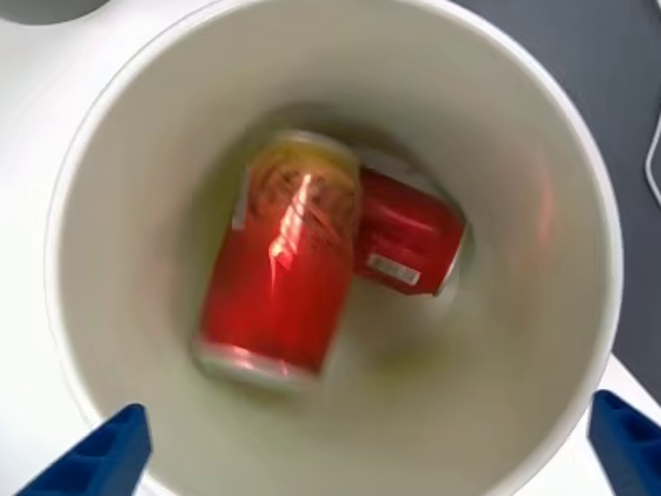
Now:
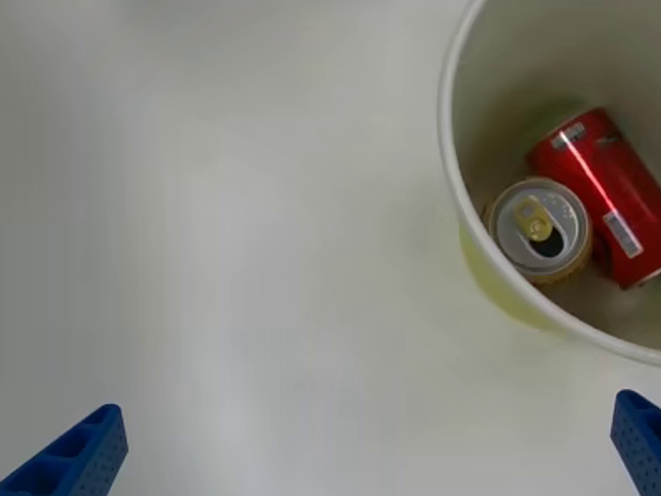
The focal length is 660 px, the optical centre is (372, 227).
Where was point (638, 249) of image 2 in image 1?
[416, 274]
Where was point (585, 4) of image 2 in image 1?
[227, 95]
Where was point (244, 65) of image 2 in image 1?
out of view
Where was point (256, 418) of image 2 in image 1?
out of view
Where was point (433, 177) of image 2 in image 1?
hidden
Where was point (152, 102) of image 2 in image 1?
out of view
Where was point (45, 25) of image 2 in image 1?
out of view
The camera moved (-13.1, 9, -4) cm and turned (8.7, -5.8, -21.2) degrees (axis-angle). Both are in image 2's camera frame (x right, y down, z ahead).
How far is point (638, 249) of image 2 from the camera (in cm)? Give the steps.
Match in image 1: (416, 274)
Lens distortion: small
Corrected for the turn = (416, 274) rotated by (-8.7, 5.8, 21.2) degrees = (445, 401)
Shift in x = 445 - 638 = -193 px
Pixels from centre = 445 - 372 = 73 px
Depth = (focal length * move right - pixels from centre * move ahead) / shift = (660 * (-13.1) - 73 * (-4)) / (-193) = (-8646 - (-292)) / (-193) = -8354 / (-193) = 43.3 cm
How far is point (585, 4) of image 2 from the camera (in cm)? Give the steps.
Match in image 1: (227, 95)
Lens distortion: small
Corrected for the turn = (227, 95) rotated by (-8.7, 5.8, 21.2) degrees = (334, 166)
Shift in x = 334 - 585 = -251 px
Pixels from centre = 334 - 372 = -38 px
Depth = (focal length * move right - pixels from centre * move ahead) / shift = (660 * (-13.1) - (-38) * (-4)) / (-251) = (-8646 - 152) / (-251) = -8798 / (-251) = 35.1 cm
